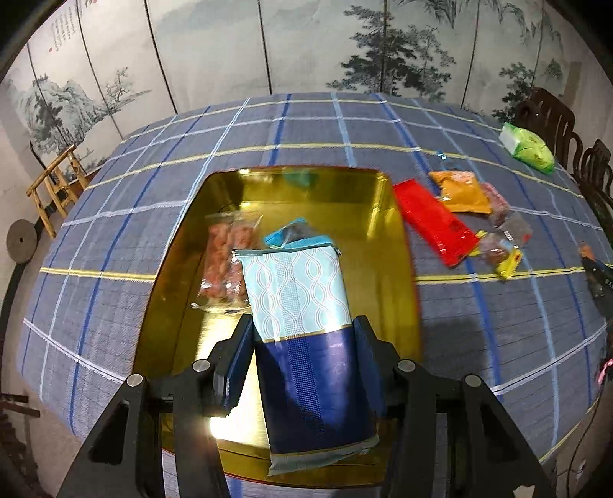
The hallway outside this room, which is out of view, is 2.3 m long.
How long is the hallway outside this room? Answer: 2.3 m
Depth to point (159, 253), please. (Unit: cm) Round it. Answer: 22 cm
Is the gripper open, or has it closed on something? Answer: It is closed around a packet.
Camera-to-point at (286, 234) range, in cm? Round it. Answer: 19 cm
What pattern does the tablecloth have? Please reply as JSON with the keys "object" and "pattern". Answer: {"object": "tablecloth", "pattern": "plaid"}
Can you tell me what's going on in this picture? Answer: A black gripper holds a blue and white packet over a shiny gold tray on a table with a checked cloth, with other colourful packets lying around.
